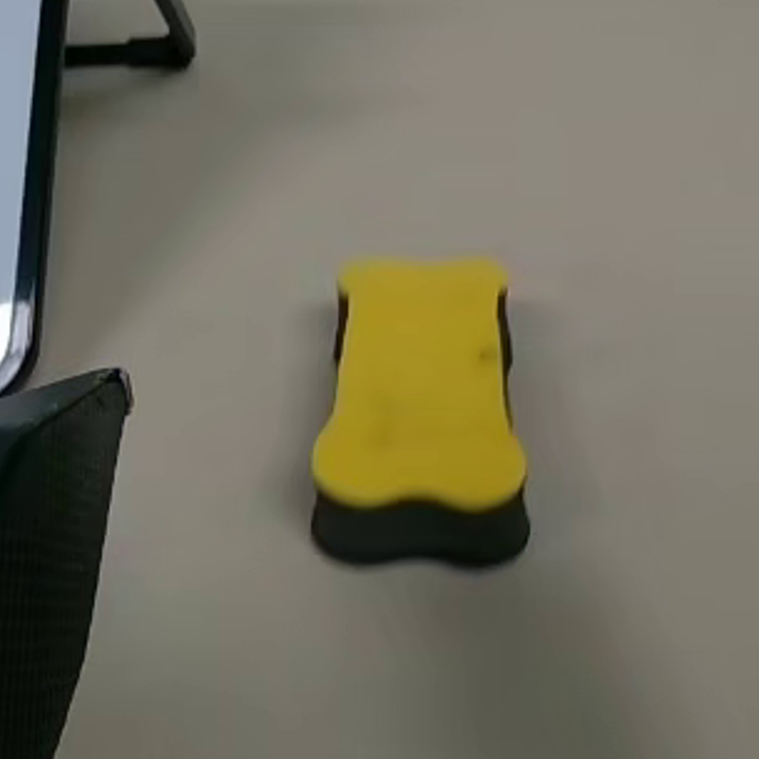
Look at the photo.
> To pick up the eraser, how wide is it across in cm?
Around 3.7 cm, I'd say.
> Depth of the eraser from the viewer in cm?
Roughly 20.0 cm.
